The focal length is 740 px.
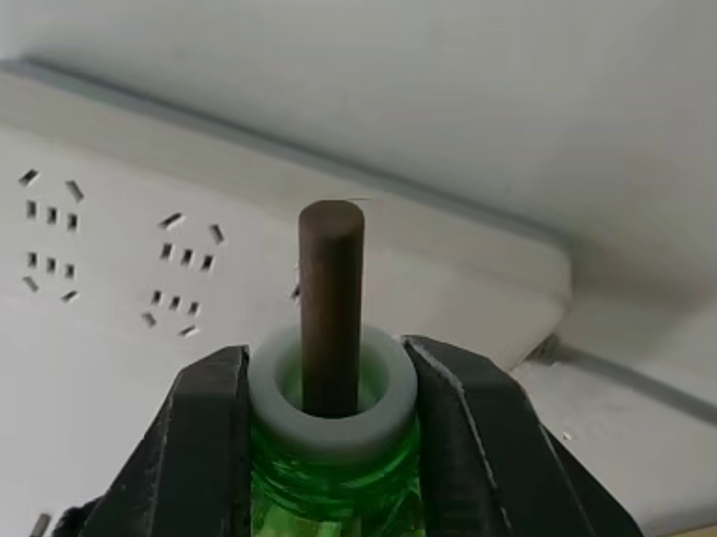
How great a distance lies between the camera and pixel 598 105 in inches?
7.18

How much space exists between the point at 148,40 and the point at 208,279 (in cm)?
7.0

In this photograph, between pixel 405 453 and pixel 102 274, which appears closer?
pixel 405 453

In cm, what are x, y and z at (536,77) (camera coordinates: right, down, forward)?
(4.1, -4.5, 17.8)

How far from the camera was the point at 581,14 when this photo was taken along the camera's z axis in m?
0.165

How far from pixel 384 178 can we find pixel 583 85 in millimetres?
58

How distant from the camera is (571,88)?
0.180 metres

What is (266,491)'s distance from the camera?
0.088m

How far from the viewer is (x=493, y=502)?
0.067m

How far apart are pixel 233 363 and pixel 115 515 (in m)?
0.029

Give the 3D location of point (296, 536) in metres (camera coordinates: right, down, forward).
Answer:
(-0.008, 0.034, 0.090)

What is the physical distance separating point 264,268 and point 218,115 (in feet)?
0.148

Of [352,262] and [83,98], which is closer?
[352,262]

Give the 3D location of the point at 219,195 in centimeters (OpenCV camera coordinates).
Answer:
(-3.7, -1.9, 19.1)

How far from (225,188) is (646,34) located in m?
0.105

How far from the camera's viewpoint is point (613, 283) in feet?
0.759

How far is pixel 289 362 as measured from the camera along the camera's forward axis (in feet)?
0.302

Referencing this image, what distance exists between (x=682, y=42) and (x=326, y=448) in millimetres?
133

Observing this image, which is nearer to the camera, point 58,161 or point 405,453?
point 405,453

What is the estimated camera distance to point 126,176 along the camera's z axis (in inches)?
7.45

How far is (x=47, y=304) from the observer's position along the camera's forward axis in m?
0.232
